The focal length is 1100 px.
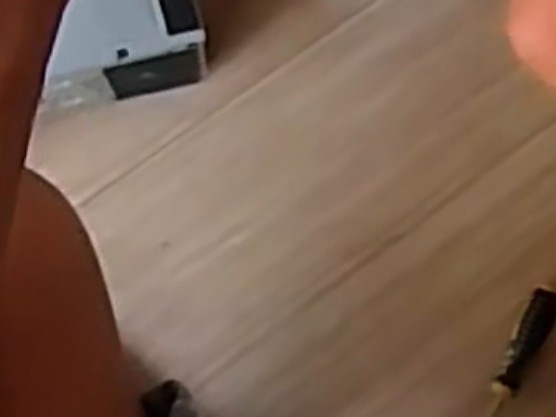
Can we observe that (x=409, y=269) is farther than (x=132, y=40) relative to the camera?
Yes

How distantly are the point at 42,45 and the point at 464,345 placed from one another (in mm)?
549

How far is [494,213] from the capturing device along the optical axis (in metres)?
0.742

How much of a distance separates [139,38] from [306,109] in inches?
5.64

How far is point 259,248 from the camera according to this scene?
746 millimetres

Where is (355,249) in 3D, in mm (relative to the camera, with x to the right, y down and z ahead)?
(53, 28, 753)

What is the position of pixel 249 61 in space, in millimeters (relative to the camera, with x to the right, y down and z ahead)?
(-17, -97, 741)

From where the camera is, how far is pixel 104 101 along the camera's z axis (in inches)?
28.53

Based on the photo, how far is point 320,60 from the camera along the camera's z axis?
74.5 centimetres

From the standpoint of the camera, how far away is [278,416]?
2.432 ft

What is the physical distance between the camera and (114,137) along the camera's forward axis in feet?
2.367

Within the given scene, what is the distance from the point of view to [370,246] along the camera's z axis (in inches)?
29.63

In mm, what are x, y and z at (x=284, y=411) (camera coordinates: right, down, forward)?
(5, 136, 743)

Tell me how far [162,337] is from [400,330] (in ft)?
0.517

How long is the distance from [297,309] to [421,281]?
3.40 inches

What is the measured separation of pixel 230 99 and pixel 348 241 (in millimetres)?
124

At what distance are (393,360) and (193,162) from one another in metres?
0.188

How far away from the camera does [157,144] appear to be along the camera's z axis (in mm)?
728

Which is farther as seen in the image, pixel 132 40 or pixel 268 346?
pixel 268 346

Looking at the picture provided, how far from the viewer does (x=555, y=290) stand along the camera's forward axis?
2.376 ft
